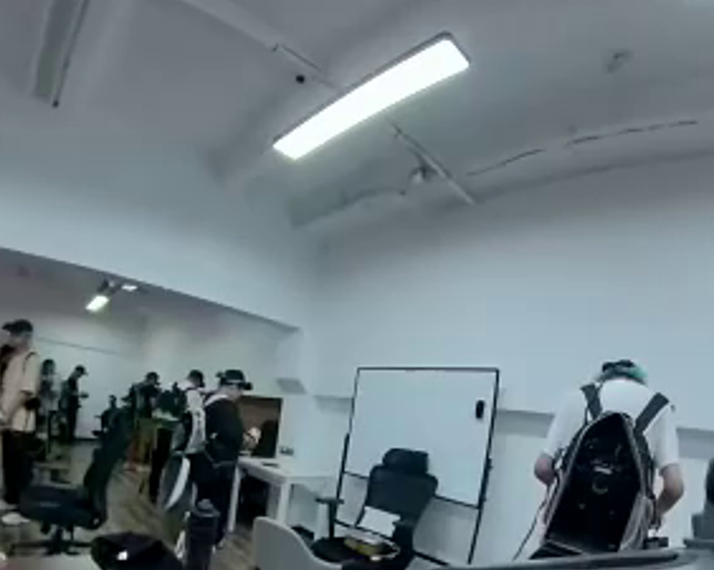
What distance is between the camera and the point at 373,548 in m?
1.995

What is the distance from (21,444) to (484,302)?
3.733m

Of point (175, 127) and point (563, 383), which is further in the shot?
point (175, 127)

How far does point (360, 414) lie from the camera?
3.057 m

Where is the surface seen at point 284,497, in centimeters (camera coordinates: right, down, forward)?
(-50.7, 164.4, 262.9)

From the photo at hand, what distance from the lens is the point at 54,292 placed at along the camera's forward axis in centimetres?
457.2

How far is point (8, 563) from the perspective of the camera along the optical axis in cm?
49.0

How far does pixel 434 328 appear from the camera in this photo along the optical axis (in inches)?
121.40

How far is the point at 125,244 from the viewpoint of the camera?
266.6 centimetres

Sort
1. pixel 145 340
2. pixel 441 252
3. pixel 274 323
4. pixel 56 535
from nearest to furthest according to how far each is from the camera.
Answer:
pixel 56 535 → pixel 441 252 → pixel 274 323 → pixel 145 340

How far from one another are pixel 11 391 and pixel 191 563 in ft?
8.610

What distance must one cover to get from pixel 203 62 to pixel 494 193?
227.1 cm

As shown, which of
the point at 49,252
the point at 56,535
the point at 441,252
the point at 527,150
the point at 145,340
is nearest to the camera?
the point at 56,535

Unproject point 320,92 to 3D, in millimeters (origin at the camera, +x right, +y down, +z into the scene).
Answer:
(-192, -1294, 2624)

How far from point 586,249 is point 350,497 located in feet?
8.248

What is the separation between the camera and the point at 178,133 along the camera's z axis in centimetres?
304.6

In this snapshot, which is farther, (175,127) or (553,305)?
(175,127)

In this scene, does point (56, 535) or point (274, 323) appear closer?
point (56, 535)

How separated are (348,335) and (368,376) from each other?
0.556 m

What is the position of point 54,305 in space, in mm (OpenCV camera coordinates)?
(-4312, 11, 4523)

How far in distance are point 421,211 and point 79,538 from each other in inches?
152.30

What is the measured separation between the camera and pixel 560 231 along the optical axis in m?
2.750

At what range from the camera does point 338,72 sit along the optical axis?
7.753 ft
